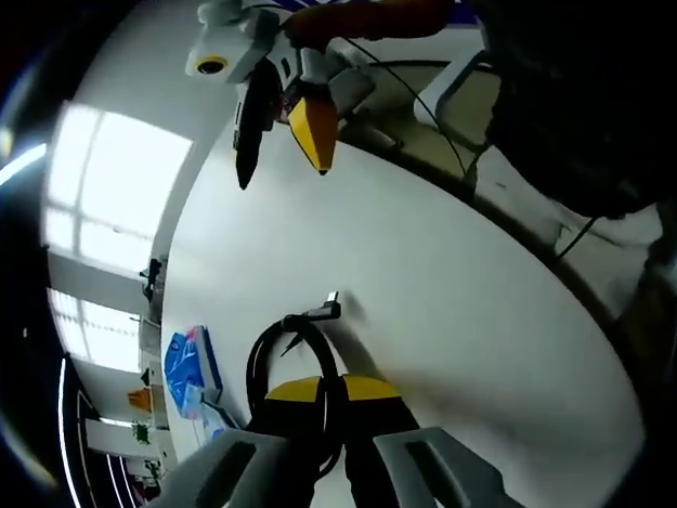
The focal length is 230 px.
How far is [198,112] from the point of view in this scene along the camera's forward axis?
4.887 feet

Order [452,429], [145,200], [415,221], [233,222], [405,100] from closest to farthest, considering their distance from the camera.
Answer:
[452,429] < [415,221] < [233,222] < [405,100] < [145,200]

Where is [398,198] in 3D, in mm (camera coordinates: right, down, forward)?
(39, -37, 145)

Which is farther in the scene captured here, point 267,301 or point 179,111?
point 179,111

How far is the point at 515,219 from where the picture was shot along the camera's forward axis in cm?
27.6

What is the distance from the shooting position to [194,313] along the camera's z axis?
41.7 centimetres

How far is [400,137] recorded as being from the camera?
1.136 m

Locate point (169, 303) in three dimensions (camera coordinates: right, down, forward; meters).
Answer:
(-0.735, 0.203, 0.785)

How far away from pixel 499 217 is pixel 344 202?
0.911 ft

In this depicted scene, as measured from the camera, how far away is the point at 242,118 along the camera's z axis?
0.628 ft

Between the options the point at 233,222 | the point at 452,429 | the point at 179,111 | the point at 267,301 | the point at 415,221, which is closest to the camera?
the point at 452,429

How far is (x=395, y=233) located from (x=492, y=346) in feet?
0.283

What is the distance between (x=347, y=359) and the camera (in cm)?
13.5

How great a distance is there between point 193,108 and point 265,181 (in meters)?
2.040

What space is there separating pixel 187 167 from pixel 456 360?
241.8cm

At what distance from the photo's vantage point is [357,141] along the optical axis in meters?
1.274

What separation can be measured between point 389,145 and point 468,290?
117.2 centimetres

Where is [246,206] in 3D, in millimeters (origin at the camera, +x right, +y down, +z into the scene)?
(-144, -76, 336)

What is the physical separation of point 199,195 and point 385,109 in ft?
4.020

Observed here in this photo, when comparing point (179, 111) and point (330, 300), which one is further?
point (179, 111)

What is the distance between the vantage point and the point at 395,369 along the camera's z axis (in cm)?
11.2

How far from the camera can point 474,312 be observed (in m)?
0.094

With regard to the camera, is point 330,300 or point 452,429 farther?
point 330,300
